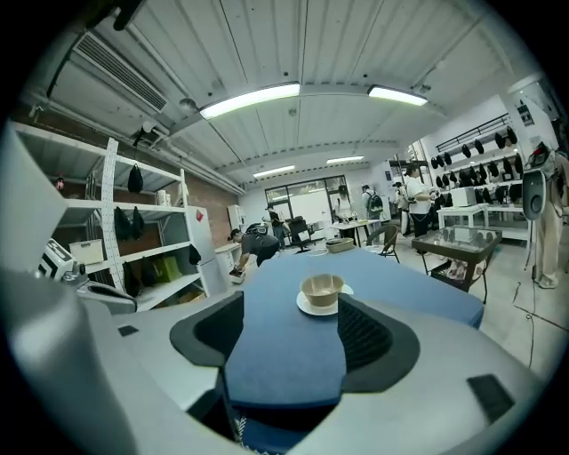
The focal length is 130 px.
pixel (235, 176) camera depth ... 421.4 cm
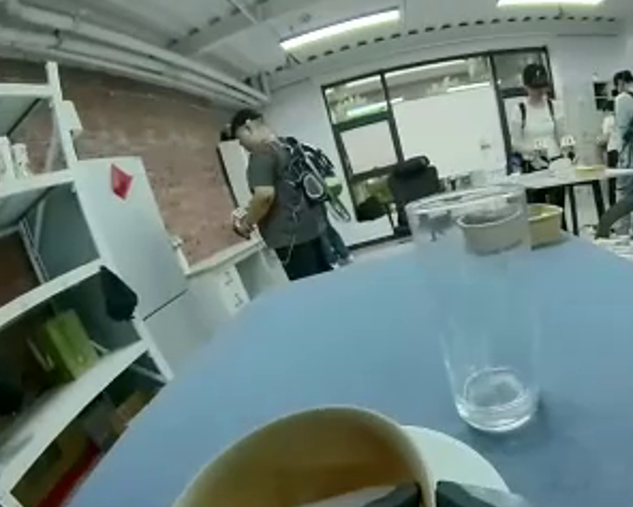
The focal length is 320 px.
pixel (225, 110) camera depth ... 461.4 cm
